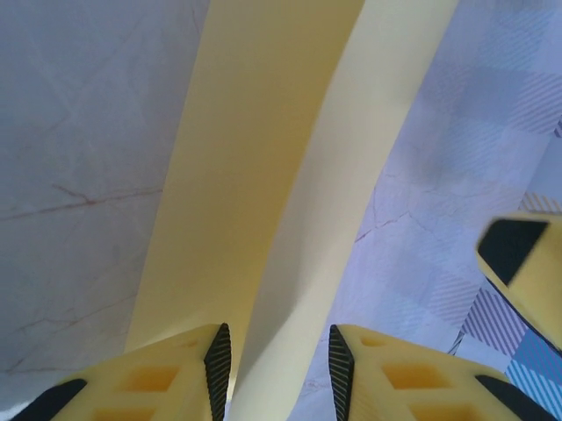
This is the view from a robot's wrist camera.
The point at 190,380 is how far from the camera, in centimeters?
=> 6.2 cm
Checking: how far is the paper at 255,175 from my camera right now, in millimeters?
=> 101 mm
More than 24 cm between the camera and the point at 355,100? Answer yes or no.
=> No
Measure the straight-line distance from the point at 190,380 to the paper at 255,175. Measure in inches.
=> 2.3 in
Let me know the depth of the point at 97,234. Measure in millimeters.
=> 74 mm
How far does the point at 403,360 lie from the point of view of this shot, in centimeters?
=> 6.8 cm
